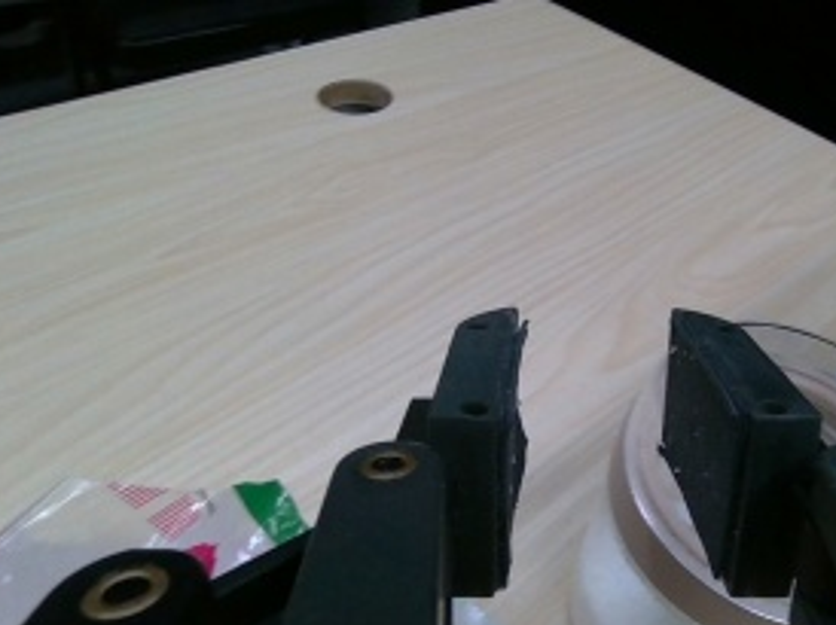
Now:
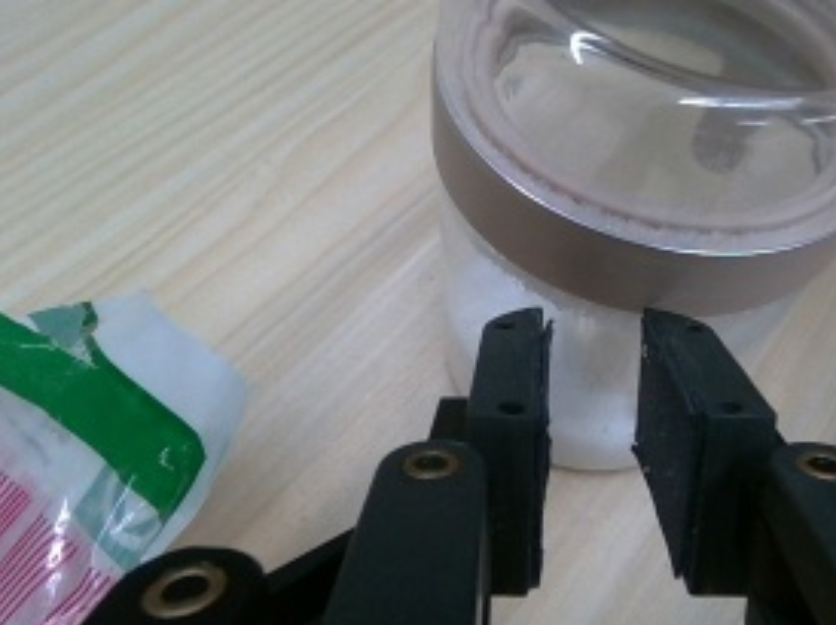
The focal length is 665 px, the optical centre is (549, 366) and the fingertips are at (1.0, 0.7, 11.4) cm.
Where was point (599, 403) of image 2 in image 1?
out of view
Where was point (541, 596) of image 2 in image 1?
out of view
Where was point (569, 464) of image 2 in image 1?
out of view
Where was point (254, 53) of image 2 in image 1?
[447, 314]
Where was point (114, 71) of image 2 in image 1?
[346, 320]
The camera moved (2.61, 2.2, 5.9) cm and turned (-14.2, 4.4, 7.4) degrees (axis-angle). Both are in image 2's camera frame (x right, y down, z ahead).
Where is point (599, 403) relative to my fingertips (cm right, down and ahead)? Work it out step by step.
Match in image 1: out of view, so can't triangulate
Depth ~ 14.5 cm
Right of the camera = (x - centre x) * depth / focal length = (599 - 549) * 14.5 / 665 = 1.1 cm
Down from the camera = (y - centre y) * depth / focal length = (403 - 366) * 14.5 / 665 = 0.8 cm
Offset = (right, down, depth) - fingertips = (1.1, 0.8, 14.5) - (1.0, 0.7, 11.4) = (0.1, 0.1, 3.1) cm
Between the fingers? no
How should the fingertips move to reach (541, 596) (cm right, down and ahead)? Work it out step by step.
Match in image 1: out of view, so can't triangulate
Depth ~ 15.9 cm
Right of the camera = (x - centre x) * depth / focal length = (541 - 549) * 15.9 / 665 = -0.2 cm
Down from the camera = (y - centre y) * depth / focal length = (596 - 366) * 15.9 / 665 = 5.5 cm
Offset = (right, down, depth) - fingertips = (-0.2, 5.5, 15.9) - (1.0, 0.7, 11.4) = (-1.2, 4.8, 4.5) cm
Between the fingers? no
